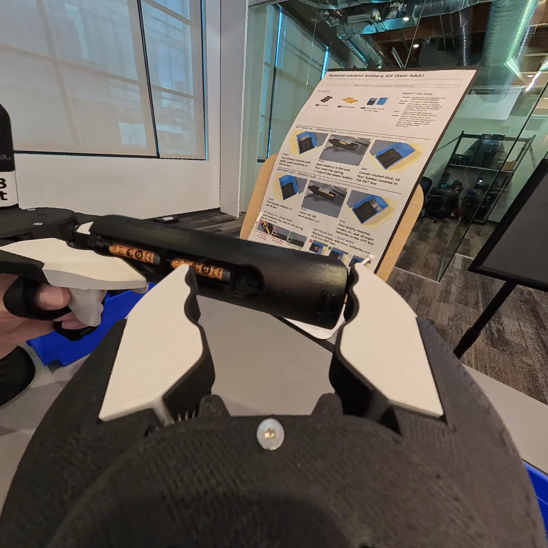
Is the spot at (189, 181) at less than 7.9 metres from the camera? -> yes
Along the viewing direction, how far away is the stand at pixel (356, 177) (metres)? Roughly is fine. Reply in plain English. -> It's roughly 0.42 metres from the lens.
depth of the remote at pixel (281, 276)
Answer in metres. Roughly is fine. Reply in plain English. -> I'd estimate 0.13 metres.
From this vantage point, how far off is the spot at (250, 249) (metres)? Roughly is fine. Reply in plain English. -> 0.13 metres from the camera.
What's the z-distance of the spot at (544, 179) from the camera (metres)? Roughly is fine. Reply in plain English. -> I'd say 0.55 metres.
